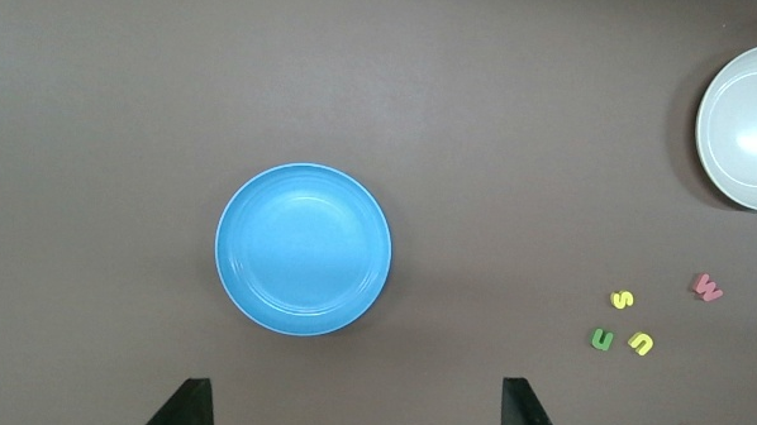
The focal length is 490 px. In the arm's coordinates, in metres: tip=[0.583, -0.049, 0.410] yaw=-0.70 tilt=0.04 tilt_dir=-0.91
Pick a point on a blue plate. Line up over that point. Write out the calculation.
Blue plate: pixel (303, 242)
Going straight down, the gripper lands at: (368, 223)
Error right in the picture ≈ -0.076 m
Error up in the picture ≈ -0.021 m
Picture right, in the arm's axes = (cos(yaw), sin(yaw)) = (cos(-0.70), sin(-0.70)) = (0.765, -0.644)
Picture up, in the arm's axes = (-sin(yaw), cos(yaw)) = (0.644, 0.765)
Move = error right × picture right + error up × picture up = -0.076 × (0.765, -0.644) + (-0.021) × (0.644, 0.765) = (-0.072, 0.033) m
Goal = tip + move = (0.583, -0.049) + (-0.072, 0.033) = (0.511, -0.016) m
Distance to move = √((-0.072)² + 0.033²) = 0.079 m
Lined up already (within 0.02 m)? 0.079 ≥ 0.02, so no
